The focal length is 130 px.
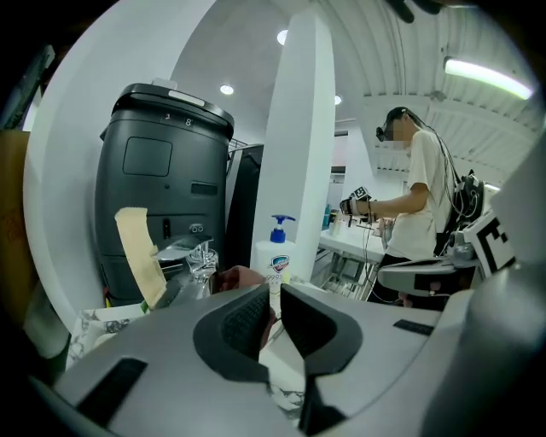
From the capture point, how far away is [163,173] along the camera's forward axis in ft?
1.122

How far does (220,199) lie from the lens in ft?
1.819

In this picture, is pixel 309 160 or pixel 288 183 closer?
pixel 309 160

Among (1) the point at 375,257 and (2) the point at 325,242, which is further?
(2) the point at 325,242

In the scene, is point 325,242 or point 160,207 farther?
point 325,242

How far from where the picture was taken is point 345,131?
4.379 metres

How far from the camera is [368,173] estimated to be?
12.910ft

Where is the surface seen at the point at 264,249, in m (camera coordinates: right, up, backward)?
(-0.018, -0.054, -0.233)

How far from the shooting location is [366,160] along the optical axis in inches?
154.33

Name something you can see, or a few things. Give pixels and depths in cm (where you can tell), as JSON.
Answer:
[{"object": "yellow cloth", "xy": [140, 255]}, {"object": "dark cabinet", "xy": [158, 189], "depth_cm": 34.0}, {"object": "white pillar", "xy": [293, 153], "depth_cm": 42.3}, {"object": "brown towel", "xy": [235, 276]}]

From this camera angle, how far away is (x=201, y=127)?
39.9cm

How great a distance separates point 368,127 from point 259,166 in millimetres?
2643

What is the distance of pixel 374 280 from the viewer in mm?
624

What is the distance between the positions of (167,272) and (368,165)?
5658mm

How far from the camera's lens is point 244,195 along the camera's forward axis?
2.649 ft

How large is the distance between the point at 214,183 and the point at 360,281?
179.4 cm

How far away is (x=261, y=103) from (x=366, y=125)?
14.532ft

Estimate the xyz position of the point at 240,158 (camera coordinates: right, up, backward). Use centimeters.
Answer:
(-23.6, 42.5, -81.9)
